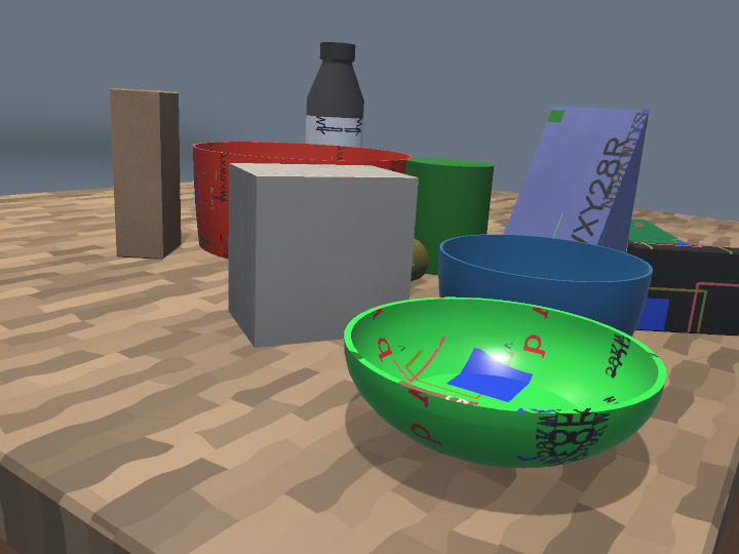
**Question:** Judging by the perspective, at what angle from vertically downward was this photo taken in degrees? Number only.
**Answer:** 75

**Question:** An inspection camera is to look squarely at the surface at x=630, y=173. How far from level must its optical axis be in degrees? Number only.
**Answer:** 1

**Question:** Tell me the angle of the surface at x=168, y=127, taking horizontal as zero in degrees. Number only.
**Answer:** 90

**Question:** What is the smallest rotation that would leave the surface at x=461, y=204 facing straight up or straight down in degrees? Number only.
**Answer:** 90

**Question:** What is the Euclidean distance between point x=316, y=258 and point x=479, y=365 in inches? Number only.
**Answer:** 3.2

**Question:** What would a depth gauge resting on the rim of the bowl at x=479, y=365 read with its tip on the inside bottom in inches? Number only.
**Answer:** 0.9

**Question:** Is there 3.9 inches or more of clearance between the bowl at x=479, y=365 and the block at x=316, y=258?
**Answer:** no

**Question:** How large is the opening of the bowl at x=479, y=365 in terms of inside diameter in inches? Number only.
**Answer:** 3.6

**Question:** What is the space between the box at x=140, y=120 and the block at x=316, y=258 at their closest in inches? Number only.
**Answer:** 4.4

